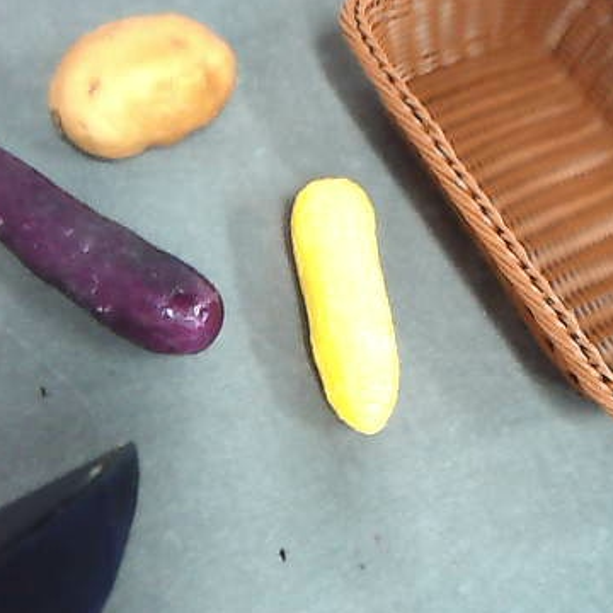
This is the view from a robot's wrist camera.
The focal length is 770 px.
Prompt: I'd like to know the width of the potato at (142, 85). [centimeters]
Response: 6.1 centimeters

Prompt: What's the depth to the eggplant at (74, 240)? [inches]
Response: 13.2 inches

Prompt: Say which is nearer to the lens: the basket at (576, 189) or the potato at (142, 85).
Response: the potato

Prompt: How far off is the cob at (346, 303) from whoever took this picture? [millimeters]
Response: 360 millimeters

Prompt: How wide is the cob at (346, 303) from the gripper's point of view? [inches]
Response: 1.6 inches

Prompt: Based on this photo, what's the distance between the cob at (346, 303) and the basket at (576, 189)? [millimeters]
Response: 199 millimeters

